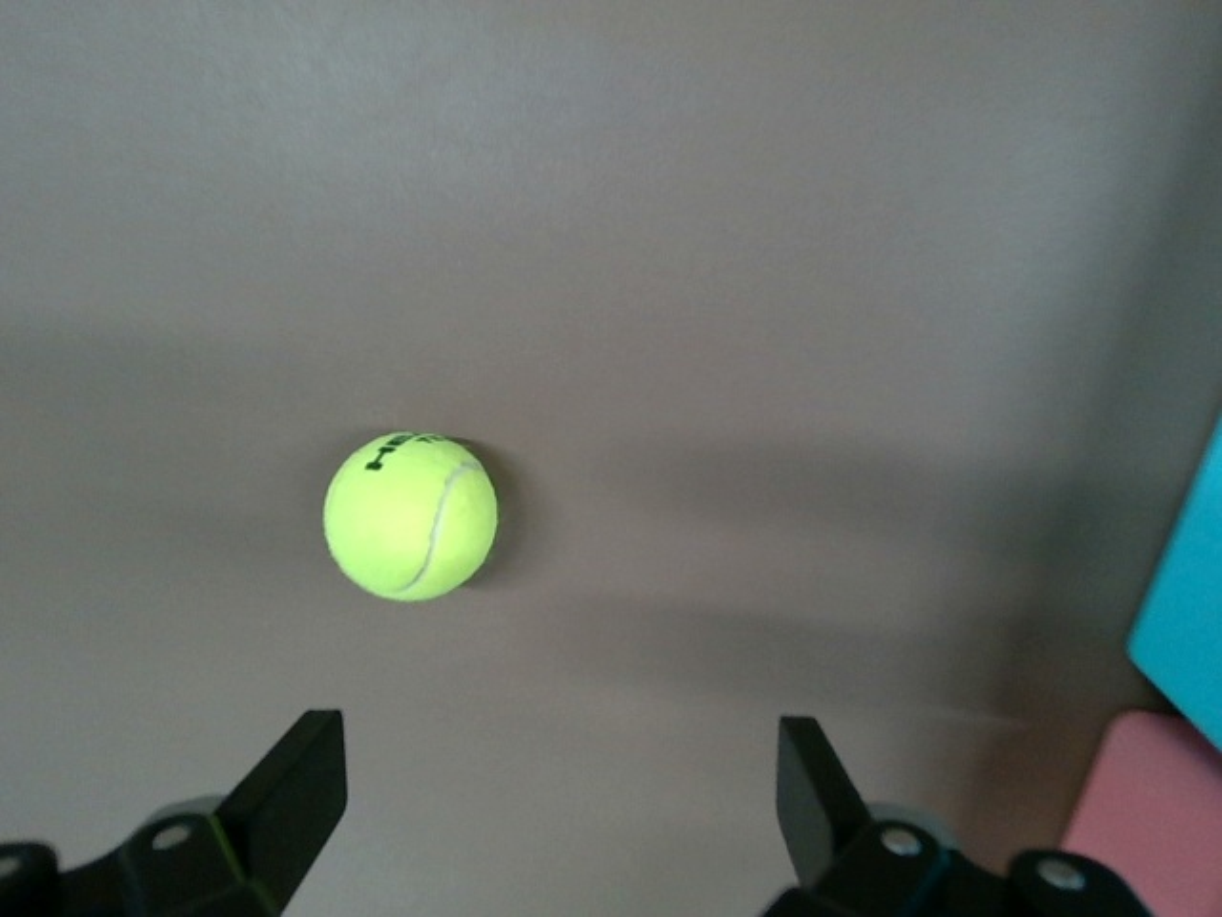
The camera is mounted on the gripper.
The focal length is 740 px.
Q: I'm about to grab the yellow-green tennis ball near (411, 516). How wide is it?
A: around 2.5 inches
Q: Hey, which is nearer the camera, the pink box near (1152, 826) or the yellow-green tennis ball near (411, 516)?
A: the yellow-green tennis ball
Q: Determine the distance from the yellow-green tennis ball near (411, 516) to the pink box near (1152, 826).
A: around 13.5 inches
